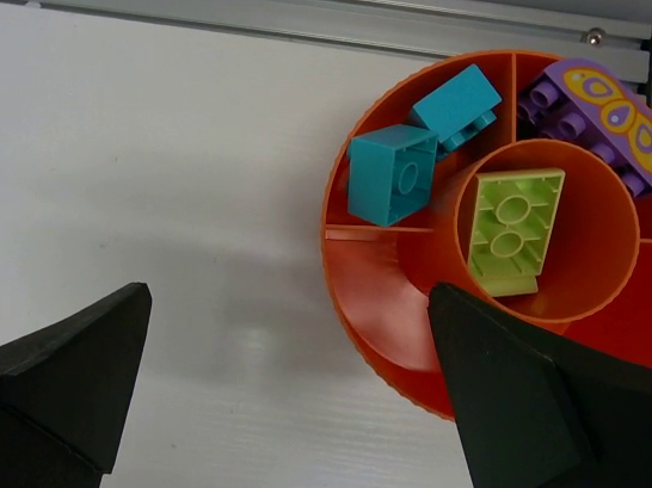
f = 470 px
<question>In photo terms, if a rope tied to the yellow-green lego at (517, 202) is pulled rightwards, does the yellow-green lego at (517, 202) move toward the centre or away from the centre?</question>
<answer>away from the centre</answer>
<question>If someone blew on the yellow-green lego at (517, 202) from the side facing away from the middle of the photo, which way would it drift in the image, left or right?</question>
<answer>left</answer>
